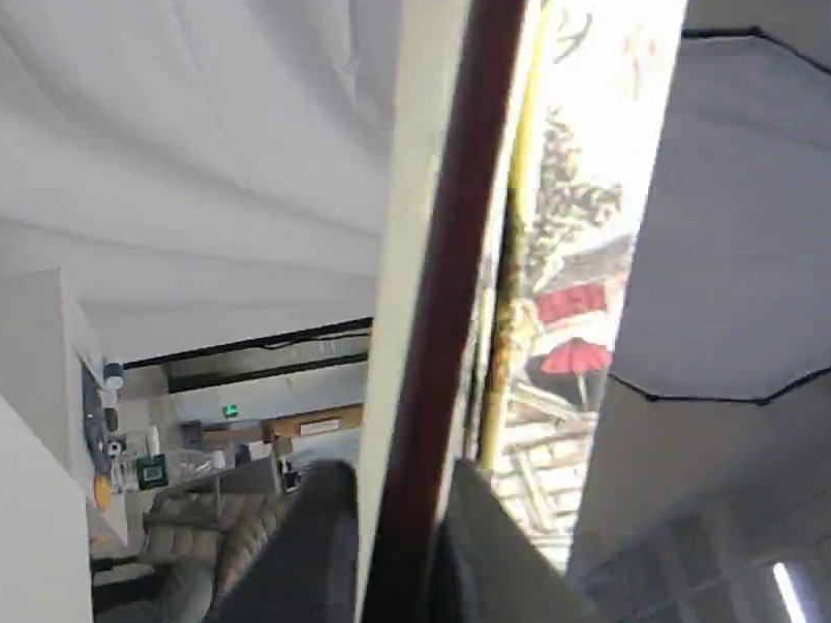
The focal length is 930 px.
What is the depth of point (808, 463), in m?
4.535
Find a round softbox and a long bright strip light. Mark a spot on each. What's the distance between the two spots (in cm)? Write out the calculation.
Round softbox: pixel (771, 270), depth ≈ 208.6 cm
Long bright strip light: pixel (780, 569), depth ≈ 470.1 cm
Difference across the image ≈ 181.4 cm
Depth difference = 470.1 - 208.6 = 261.5 cm
Straight-line distance = √(difference across the image² + depth difference²) = √(181.4² + 261.5²) = 318.3 cm
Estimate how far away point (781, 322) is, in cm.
206.2
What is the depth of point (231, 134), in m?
1.749
